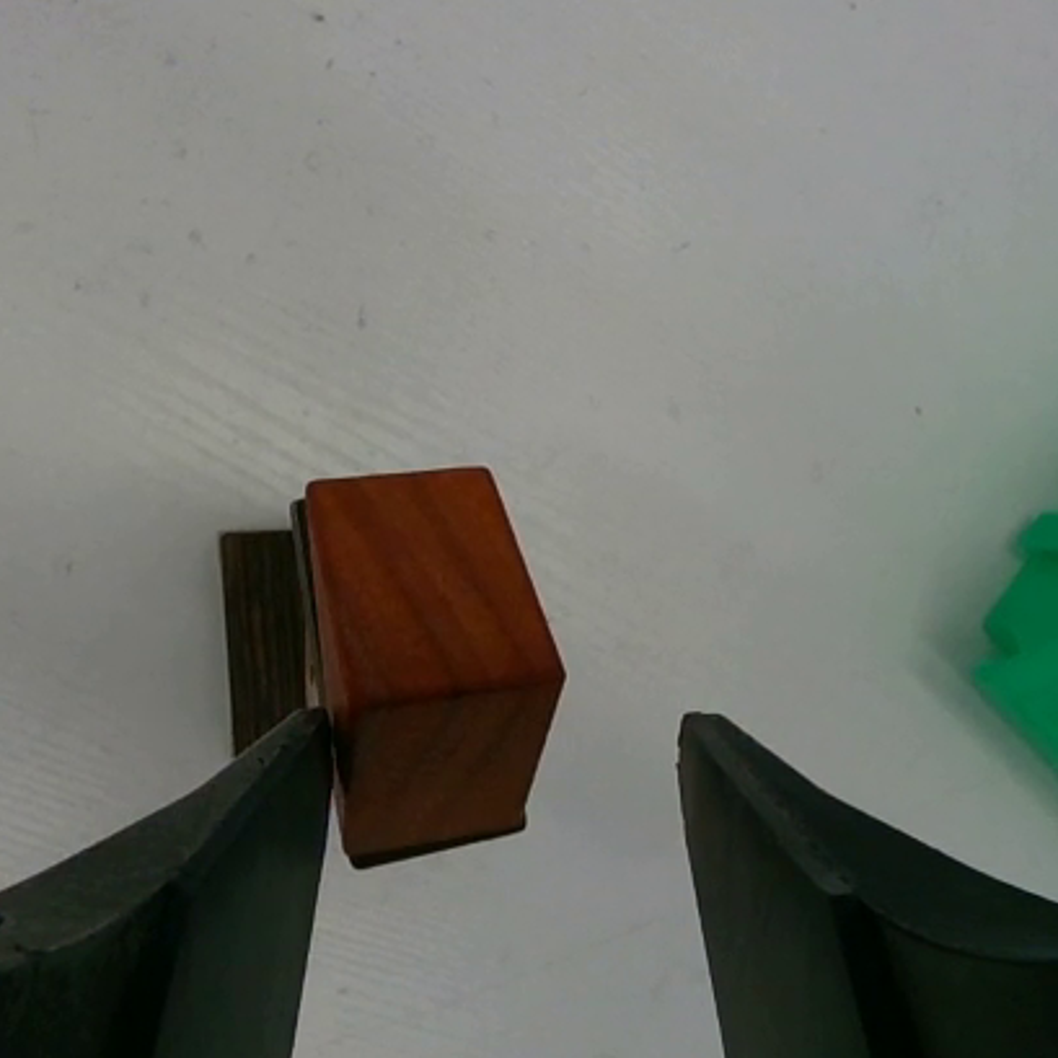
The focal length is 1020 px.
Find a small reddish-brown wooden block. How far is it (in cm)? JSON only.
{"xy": [443, 676], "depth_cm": 13.2}
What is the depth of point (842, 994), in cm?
7.7
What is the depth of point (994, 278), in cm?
31.3
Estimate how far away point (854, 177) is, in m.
0.296
